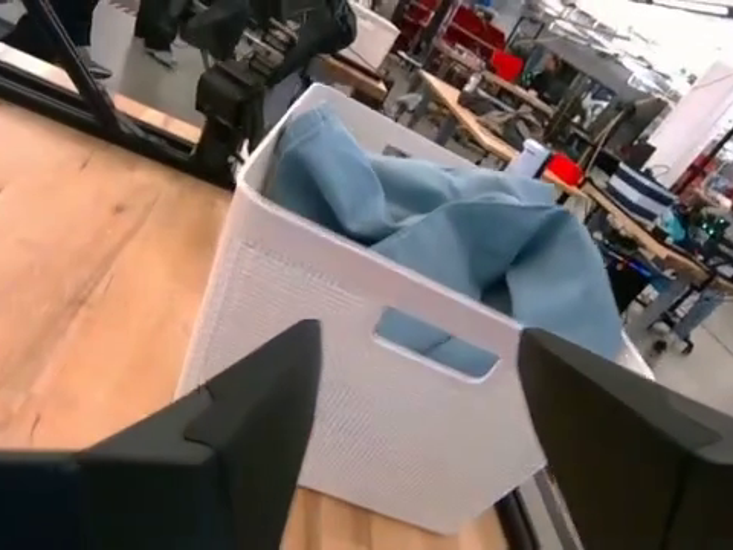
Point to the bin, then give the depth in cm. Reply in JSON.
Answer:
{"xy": [342, 352], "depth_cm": 32.0}

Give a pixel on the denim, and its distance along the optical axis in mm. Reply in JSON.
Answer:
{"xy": [463, 216], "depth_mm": 414}

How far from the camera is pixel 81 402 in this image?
0.373m

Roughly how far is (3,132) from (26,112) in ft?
0.269

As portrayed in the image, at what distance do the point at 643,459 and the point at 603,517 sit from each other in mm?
15

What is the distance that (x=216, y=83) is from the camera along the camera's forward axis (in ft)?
2.068

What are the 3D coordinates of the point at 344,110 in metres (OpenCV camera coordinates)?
(-0.024, -0.180, 0.549)

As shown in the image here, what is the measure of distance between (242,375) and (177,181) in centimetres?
70.1

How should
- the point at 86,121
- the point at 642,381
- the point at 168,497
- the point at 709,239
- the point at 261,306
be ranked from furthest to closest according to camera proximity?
the point at 709,239 → the point at 86,121 → the point at 261,306 → the point at 642,381 → the point at 168,497

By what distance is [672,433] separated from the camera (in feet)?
0.201

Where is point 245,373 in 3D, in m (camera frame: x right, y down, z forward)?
(-0.019, 0.016, 0.079)

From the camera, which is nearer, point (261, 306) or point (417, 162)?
point (261, 306)

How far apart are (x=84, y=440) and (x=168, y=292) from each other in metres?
0.193

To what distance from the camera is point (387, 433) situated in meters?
0.354

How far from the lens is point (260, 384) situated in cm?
7.5

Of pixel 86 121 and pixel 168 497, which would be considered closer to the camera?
pixel 168 497

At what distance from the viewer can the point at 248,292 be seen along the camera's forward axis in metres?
0.305

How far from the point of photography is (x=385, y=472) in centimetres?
37.9

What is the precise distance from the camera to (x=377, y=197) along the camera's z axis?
40.7cm
